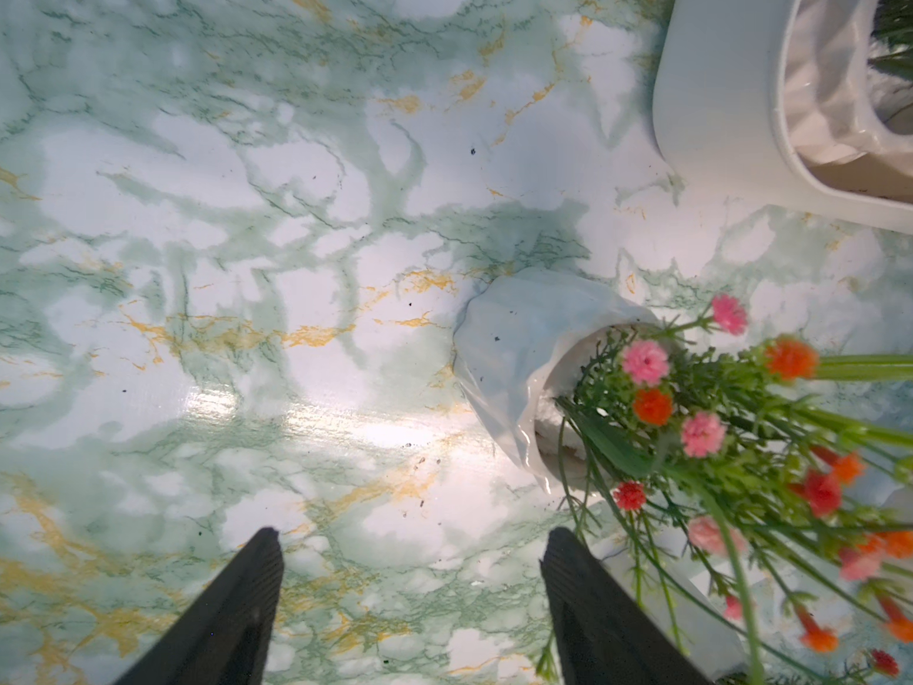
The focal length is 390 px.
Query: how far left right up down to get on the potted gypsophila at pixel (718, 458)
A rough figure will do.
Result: Right 0.08 metres; up 0.02 metres.
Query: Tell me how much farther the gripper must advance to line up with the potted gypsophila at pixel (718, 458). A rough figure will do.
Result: 0.01 metres.
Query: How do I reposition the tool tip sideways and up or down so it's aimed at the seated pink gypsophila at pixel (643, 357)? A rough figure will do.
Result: Right 0.05 metres; up 0.04 metres.
